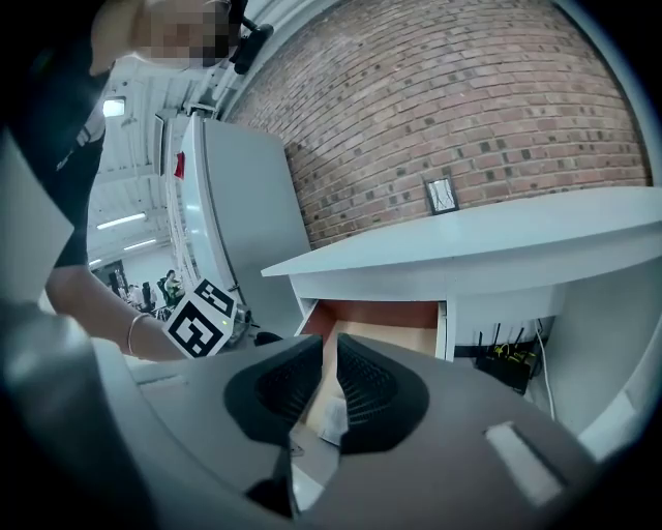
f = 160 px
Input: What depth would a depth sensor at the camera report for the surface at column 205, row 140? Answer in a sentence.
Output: In this image, the depth of the surface at column 205, row 140 is roughly 47.7 centimetres.
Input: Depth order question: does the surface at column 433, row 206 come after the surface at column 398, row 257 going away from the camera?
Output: yep
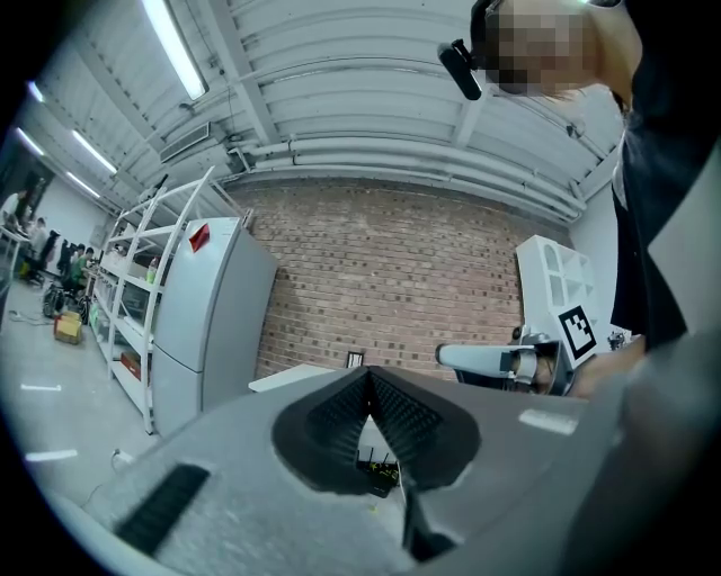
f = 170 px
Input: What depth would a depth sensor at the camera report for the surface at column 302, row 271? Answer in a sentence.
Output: In this image, the depth of the surface at column 302, row 271 is roughly 134.3 centimetres.
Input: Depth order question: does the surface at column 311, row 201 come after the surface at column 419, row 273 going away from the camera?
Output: yep
